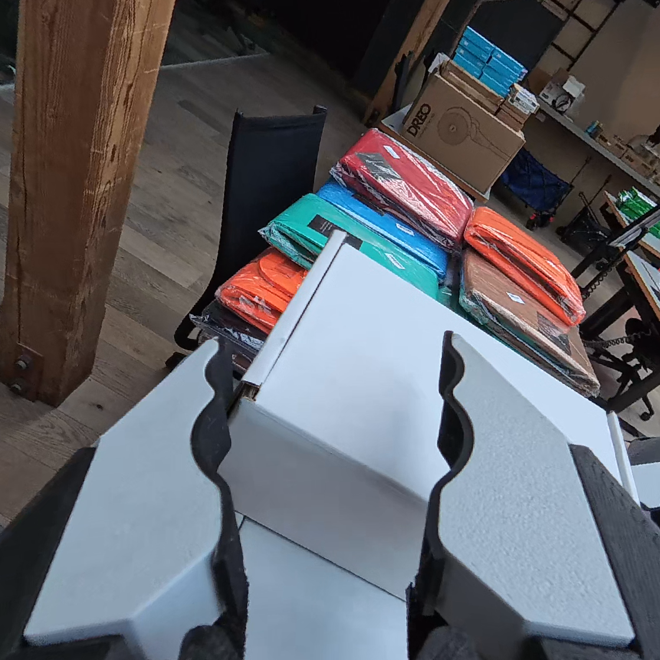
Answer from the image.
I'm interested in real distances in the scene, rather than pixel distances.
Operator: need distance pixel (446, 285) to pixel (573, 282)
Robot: 35.7 cm
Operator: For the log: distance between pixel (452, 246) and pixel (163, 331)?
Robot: 117.7 cm
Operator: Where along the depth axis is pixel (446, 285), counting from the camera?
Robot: 111.6 cm
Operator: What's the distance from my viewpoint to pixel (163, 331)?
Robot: 186.0 cm
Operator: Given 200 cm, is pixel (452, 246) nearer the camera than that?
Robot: yes
